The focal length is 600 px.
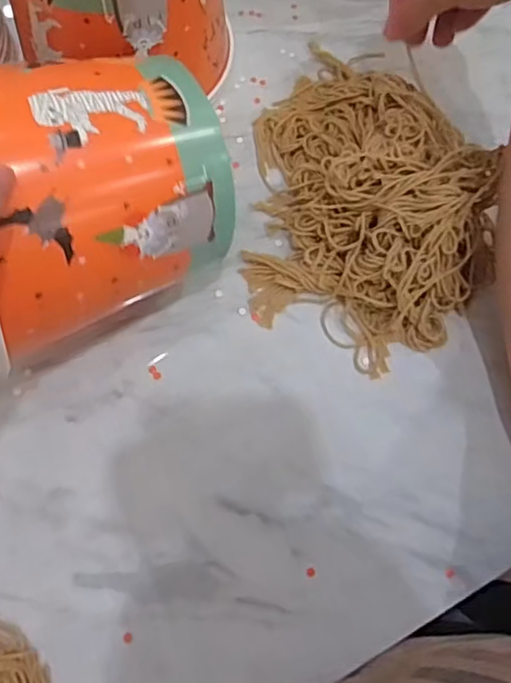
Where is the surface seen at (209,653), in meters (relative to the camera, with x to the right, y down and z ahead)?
(-0.026, 0.167, 0.365)

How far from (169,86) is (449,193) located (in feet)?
0.585

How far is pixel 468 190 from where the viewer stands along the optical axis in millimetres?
376

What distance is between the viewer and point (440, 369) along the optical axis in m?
0.409

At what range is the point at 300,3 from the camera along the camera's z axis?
47.2 centimetres

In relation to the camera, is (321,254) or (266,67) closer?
(321,254)

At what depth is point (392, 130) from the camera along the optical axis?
0.378 metres

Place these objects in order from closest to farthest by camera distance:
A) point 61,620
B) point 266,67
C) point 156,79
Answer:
point 156,79 → point 61,620 → point 266,67

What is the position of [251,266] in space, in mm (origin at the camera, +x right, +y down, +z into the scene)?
(-3, -54, 411)

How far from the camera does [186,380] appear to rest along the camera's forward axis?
1.292 feet

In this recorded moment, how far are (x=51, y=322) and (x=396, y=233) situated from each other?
0.701ft

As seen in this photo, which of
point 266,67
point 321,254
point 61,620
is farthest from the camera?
point 266,67

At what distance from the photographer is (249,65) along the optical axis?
45.0 cm

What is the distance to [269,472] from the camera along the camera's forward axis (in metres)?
0.388

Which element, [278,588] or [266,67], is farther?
[266,67]

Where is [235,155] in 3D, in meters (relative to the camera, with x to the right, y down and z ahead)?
(-0.015, -0.141, 0.433)

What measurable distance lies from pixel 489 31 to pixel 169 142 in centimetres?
33.0

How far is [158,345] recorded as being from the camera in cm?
39.8

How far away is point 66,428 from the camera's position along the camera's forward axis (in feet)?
1.254

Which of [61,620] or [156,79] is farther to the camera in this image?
[61,620]

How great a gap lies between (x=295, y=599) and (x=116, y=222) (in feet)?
0.782

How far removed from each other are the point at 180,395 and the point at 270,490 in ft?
0.261

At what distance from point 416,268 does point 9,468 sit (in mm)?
278
